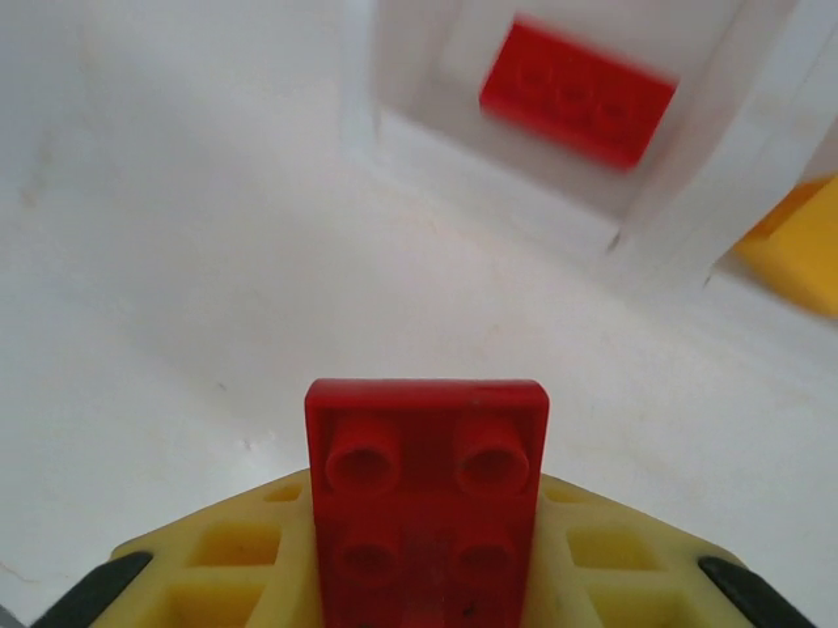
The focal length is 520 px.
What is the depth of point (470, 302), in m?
0.222
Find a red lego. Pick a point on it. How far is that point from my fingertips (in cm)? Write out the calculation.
Where the fingertips would meet: at (423, 497), depth ≈ 9.4 cm
Red lego: at (426, 467), depth ≈ 7.0 cm
Ahead = object depth − fingertip depth = 7.0 − 9.4 = -2.4 cm
Right of the fingertips ≈ 0.0 cm
Down from the fingertips ≈ -1.3 cm
Straight-line distance = √(ahead² + right² + down²) = √((-2.4)² + 0.0² + (-1.3)²) = 2.7 cm
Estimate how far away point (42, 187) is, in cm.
25.1
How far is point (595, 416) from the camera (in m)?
0.218
